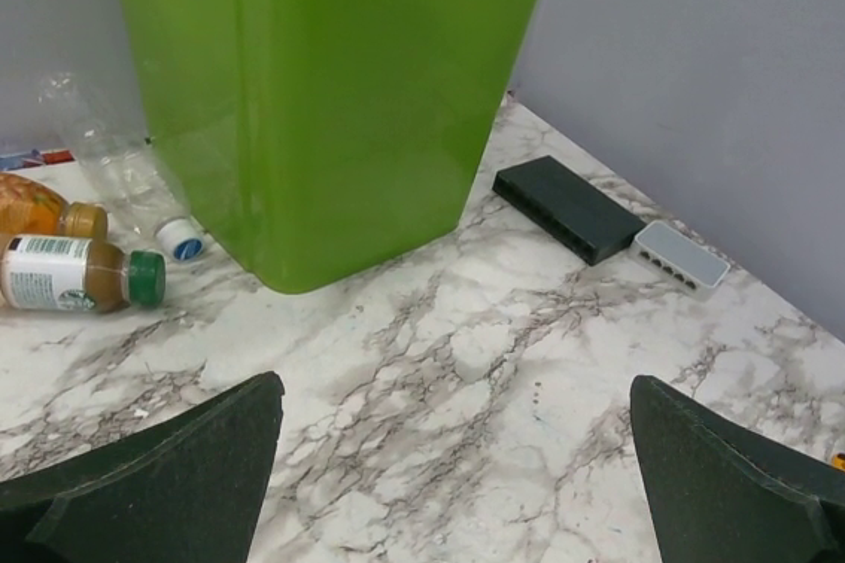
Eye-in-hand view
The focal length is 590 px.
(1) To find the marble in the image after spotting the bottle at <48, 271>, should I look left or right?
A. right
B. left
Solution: A
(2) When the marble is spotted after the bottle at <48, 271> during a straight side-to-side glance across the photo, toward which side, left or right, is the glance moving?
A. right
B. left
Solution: A
